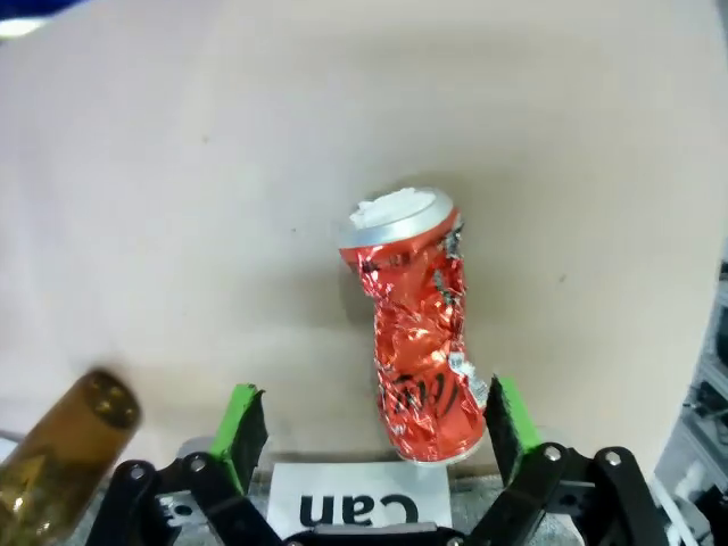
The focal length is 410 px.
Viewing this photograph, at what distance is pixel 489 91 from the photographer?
0.175 metres

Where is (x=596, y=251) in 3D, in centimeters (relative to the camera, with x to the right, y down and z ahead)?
(12.7, -1.5, 20.1)

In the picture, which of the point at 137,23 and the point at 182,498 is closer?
the point at 182,498

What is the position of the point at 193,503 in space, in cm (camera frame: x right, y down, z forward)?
(-4.2, 5.5, 8.6)

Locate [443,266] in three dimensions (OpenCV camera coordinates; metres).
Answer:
(0.032, -0.006, 0.167)

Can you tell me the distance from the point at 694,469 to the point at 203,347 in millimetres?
2169

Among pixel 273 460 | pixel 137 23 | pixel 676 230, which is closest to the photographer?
pixel 137 23

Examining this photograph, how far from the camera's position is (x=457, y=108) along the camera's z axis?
0.179 meters

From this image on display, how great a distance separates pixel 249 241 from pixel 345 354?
7.9cm

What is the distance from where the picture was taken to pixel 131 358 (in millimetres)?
230

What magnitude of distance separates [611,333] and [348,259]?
170 millimetres

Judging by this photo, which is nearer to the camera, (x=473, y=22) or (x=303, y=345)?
(x=473, y=22)

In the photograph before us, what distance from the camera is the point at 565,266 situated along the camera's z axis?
204 millimetres

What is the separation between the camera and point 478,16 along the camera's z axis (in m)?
0.162

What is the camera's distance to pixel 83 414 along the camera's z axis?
20.1 cm

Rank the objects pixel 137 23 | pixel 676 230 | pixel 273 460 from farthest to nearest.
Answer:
pixel 273 460
pixel 676 230
pixel 137 23

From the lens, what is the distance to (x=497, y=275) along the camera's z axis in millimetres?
207

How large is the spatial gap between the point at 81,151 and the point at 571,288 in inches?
11.15

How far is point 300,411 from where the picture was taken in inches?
9.41

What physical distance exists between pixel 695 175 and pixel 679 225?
33mm

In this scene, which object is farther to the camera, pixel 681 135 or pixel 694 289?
pixel 694 289

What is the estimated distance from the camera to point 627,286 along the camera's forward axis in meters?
0.208

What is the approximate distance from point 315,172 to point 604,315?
7.12 inches
